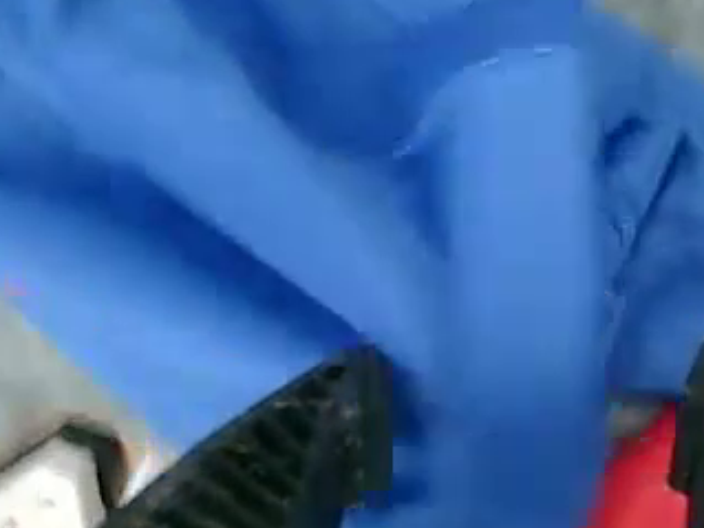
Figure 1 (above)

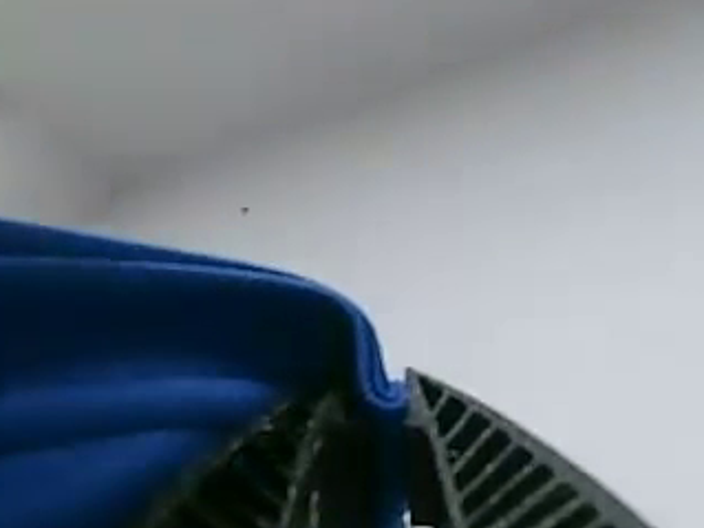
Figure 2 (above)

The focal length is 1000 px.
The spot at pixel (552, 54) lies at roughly 75.1 cm from the camera.
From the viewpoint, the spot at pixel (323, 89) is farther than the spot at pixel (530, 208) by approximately 27.7 cm.
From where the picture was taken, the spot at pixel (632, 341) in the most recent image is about 45.8 cm away.
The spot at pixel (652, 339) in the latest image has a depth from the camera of 45.2 cm.
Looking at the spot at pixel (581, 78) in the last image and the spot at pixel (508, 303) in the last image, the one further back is the spot at pixel (581, 78) in the last image.
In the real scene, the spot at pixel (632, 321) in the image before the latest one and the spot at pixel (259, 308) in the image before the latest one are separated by 8.8 cm, point to point.
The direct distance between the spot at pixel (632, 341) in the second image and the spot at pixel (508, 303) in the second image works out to 8.8 cm.
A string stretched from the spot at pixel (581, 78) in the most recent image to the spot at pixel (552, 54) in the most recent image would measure 6.3 cm.
